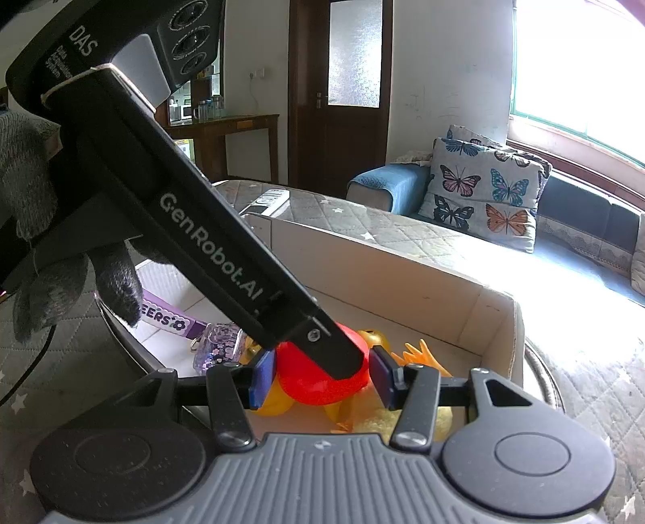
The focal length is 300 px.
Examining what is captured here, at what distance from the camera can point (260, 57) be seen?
78.31 inches

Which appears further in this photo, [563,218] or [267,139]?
[267,139]

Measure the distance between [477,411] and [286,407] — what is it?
0.445 feet

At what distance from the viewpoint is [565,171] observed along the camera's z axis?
1.344 metres

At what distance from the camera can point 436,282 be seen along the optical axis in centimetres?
23.7

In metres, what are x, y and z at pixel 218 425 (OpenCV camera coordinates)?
(-0.023, 0.033, 0.060)

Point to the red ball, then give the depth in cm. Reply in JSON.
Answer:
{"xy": [319, 383], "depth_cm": 15.3}

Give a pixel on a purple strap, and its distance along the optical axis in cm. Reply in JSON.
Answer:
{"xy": [169, 321], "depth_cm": 21.0}

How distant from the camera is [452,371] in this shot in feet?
0.747

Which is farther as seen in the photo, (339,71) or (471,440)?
(339,71)

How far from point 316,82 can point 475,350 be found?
8.272ft

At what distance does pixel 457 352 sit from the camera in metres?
0.245

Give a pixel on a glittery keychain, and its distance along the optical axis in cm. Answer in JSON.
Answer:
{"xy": [220, 347], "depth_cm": 19.2}

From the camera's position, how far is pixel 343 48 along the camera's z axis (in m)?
1.887

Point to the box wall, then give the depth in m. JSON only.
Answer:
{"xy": [403, 270], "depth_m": 0.250}

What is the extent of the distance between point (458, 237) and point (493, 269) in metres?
0.099

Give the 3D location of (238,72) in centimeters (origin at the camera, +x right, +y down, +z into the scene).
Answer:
(-74.7, -186.1, 215.9)

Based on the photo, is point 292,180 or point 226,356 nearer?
point 226,356

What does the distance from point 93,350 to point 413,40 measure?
2102mm

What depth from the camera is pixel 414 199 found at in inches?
54.79

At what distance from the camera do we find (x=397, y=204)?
1218 millimetres
